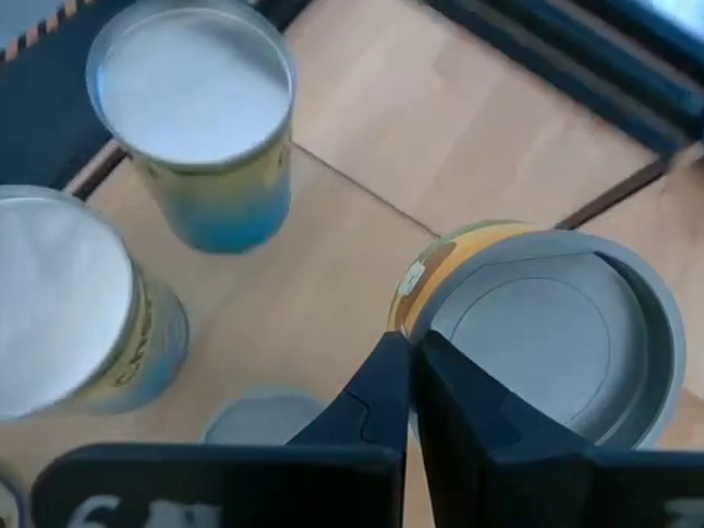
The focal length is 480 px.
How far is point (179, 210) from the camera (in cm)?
19.4
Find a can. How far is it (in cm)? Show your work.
Pixel: (188, 65)
Opposite edges: (106, 126), (291, 126)
Apparent size = 291 - 106 = 185 px
True size: about 6.1 cm
Distance = focal length * true size / apparent size = 480 * 6.1 / 185 = 15.8 cm
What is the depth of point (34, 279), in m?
0.14
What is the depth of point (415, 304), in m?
0.11
